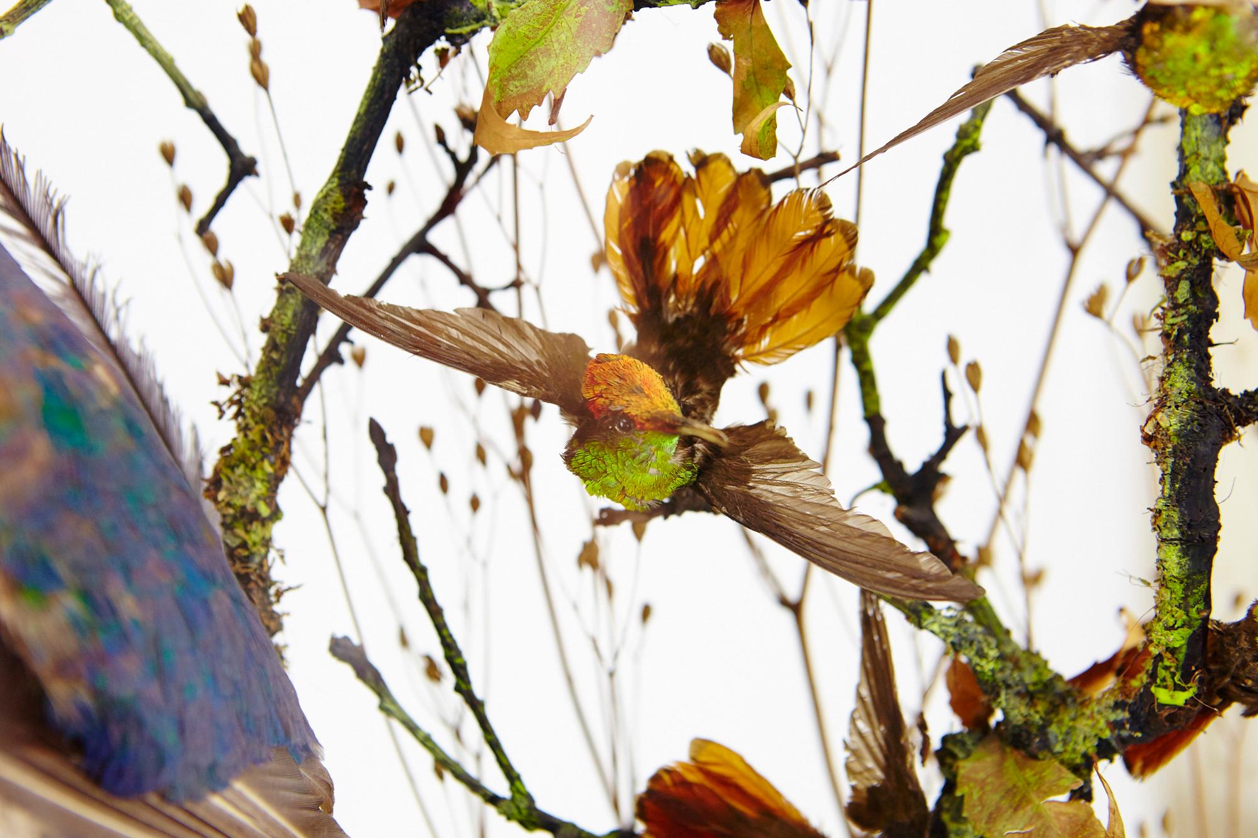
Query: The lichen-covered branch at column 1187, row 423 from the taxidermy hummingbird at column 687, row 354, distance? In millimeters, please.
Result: 73 mm.
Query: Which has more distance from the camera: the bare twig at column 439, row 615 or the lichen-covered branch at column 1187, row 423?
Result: The bare twig.
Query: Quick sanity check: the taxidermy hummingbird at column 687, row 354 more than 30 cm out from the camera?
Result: No.
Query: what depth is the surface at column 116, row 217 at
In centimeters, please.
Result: 20.7 cm.
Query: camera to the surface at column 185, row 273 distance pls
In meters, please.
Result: 0.208 m.
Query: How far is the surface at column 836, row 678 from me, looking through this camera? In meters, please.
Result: 0.227 m.
